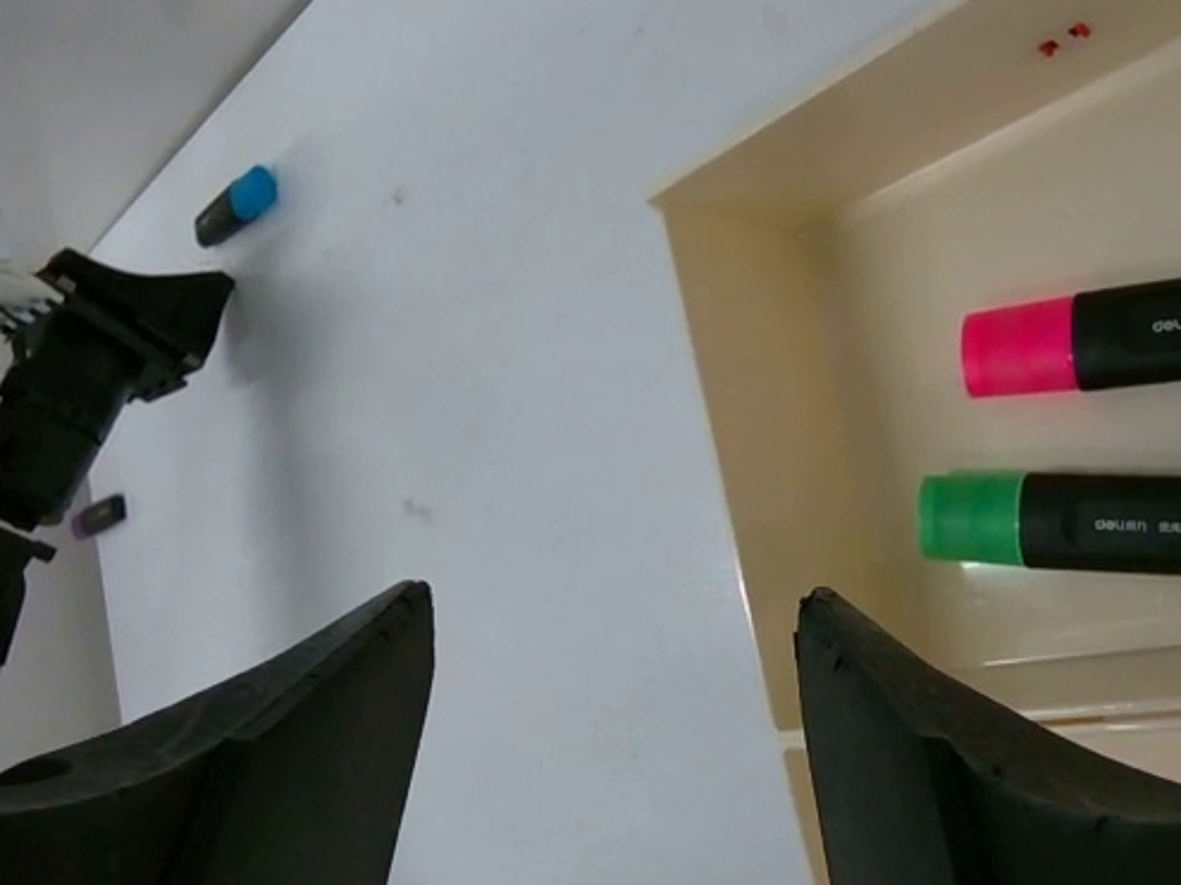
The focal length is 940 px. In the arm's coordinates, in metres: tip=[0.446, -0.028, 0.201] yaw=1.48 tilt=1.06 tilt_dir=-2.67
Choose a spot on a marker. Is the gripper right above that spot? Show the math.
Marker: at (1144, 525)
Where the gripper would land: (1020, 538)
Gap right in the image ≈ 0.032 m
Gap up in the image ≈ 0.006 m
Image right, in the arm's axes = (cos(yaw), sin(yaw)) = (cos(1.48), sin(1.48)) = (0.091, 0.996)
Image up, in the arm's axes = (-sin(yaw), cos(yaw)) = (-0.996, 0.091)
Move = gap right × image right + gap up × image up = 0.032 × (0.091, 0.996) + 0.006 × (-0.996, 0.091) = (-0.003, 0.032) m
New position = tip + move = (0.446, -0.028) + (-0.003, 0.032) = (0.443, 0.004) m
Distance to move = √((-0.003)² + 0.032²) = 0.032 m
Lined up (within 0.02 m)? 0.032 ≥ 0.02, so no
